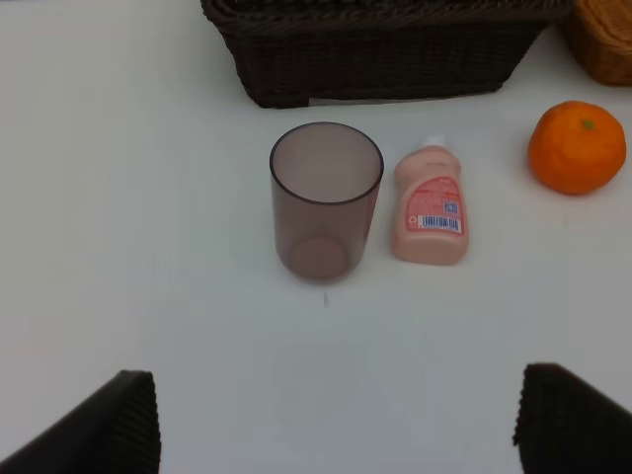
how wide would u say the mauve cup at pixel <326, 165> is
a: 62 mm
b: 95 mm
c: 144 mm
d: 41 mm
a: 62 mm

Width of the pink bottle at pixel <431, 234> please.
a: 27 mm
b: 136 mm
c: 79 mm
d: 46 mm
d: 46 mm

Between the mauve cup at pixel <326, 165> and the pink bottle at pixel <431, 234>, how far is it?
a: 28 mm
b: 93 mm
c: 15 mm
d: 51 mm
b: 93 mm

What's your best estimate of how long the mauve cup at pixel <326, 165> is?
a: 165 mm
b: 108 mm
b: 108 mm

